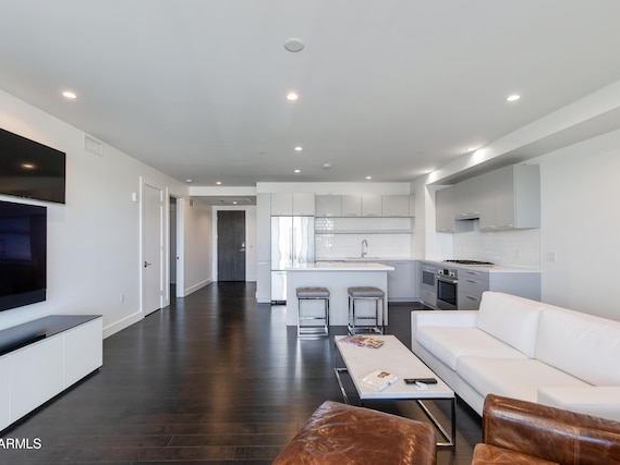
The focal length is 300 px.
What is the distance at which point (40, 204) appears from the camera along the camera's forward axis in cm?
289

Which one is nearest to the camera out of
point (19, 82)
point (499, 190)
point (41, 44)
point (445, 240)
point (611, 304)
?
point (41, 44)

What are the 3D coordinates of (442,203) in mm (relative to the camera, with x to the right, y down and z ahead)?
(2501, -553, 5606)

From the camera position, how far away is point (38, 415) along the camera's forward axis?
2.24m

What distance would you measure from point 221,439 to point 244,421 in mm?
215

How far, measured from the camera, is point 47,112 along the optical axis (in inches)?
118

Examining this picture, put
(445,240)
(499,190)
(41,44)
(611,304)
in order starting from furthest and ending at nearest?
(445,240) → (499,190) → (611,304) → (41,44)

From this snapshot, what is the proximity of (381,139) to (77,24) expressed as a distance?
10.1 ft

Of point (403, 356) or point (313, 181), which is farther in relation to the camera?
point (313, 181)

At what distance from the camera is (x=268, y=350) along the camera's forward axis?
356cm

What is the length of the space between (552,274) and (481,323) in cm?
157

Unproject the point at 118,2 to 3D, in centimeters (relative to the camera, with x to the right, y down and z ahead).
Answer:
(-101, -122, 159)

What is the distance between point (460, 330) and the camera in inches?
116

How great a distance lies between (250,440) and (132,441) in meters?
0.77

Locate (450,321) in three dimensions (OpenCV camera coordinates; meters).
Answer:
(1.45, 0.92, 3.08)

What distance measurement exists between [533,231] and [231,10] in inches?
173

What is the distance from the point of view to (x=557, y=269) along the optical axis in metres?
3.66

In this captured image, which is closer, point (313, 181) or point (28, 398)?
point (28, 398)

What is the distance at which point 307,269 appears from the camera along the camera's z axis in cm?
446

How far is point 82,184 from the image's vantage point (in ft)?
11.5

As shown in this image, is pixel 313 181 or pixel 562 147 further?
pixel 313 181

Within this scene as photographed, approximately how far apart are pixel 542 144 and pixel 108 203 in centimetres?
538

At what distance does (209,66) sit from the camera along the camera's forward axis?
7.15 feet
